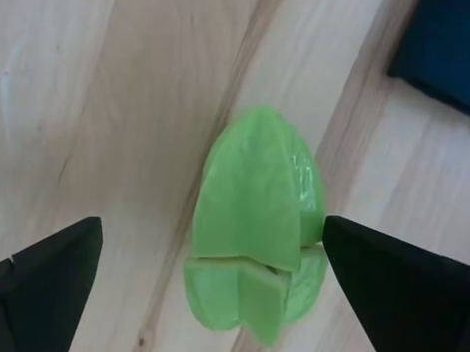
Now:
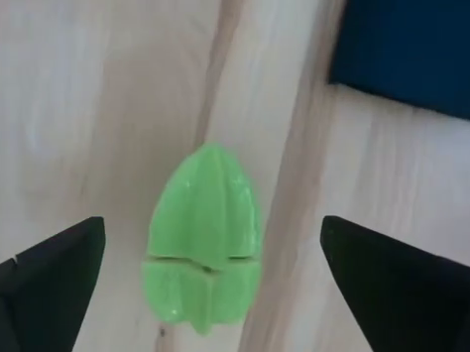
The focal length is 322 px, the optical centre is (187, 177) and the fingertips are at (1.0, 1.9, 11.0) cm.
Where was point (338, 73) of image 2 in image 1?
[400, 65]
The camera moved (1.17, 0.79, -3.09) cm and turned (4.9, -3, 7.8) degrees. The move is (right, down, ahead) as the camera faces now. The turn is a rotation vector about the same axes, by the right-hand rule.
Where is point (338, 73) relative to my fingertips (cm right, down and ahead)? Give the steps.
In image 1: (400, 65)
Lens distortion: small
Without the rotation = (400, 65) rotated by (-4.9, 3, -7.8) degrees = (402, 63)
Disparity in x = 402 − 338 = 64 px
Pixels from centre = 402 − 187 = 215 px
Depth = (focal length × move right − pixels from centre × move ahead) / disparity = (322 × 1.17 − 215 × (-3.09)) / 64 = (376.74 − (-664.35)) / 64 = 1041.09 / 64 = 16.3 cm
Right of the camera = (x − centre x) × depth / focal length = (338 − 187) × 16.3 / 322 = 7.6 cm
Down from the camera = (y − centre y) × depth / focal length = (73 − 177) × 16.3 / 322 = -5.3 cm
Offset = (right, down, depth) − fingertips = (7.6, -5.3, 16.3) − (1.0, 1.9, 11.0) = (6.6, -7.2, 5.3) cm
Between the fingers? no
